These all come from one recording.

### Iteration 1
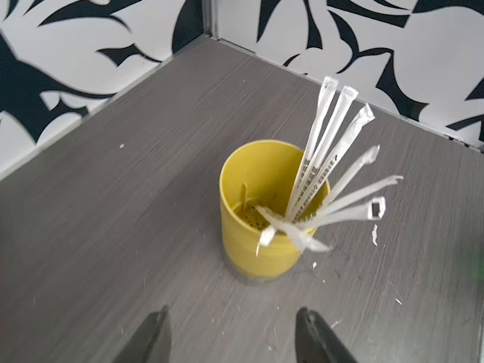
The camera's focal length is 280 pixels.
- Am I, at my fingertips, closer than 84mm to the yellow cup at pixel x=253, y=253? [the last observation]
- no

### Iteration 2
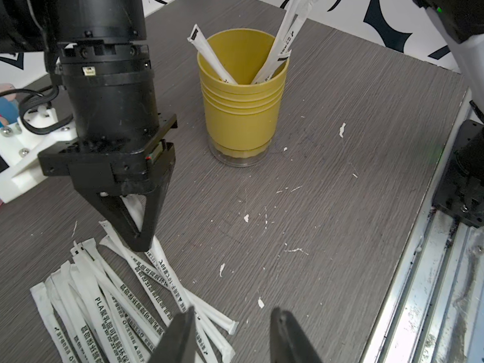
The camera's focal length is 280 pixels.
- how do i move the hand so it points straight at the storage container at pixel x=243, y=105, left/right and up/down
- 19mm right, 1mm up

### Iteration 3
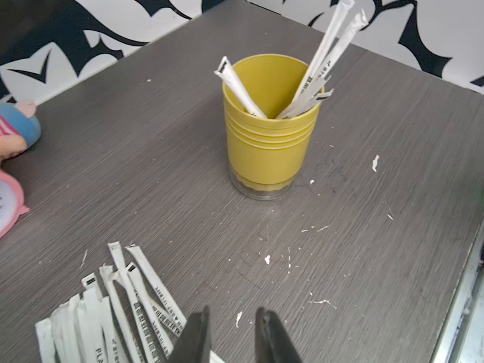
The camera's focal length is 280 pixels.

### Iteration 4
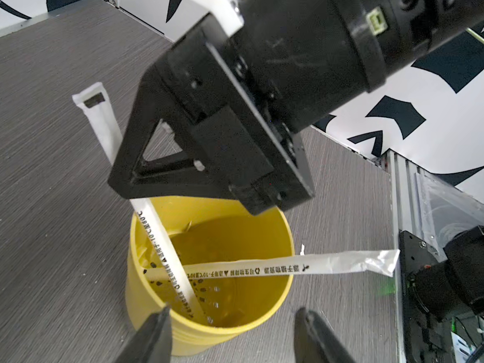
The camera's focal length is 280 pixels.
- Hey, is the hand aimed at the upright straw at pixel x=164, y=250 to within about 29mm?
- no
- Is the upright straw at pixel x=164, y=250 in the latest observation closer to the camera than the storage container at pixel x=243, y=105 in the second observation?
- yes
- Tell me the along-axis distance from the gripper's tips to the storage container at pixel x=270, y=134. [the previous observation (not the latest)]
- 228mm
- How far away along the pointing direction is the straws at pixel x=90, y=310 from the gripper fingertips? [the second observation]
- 152mm
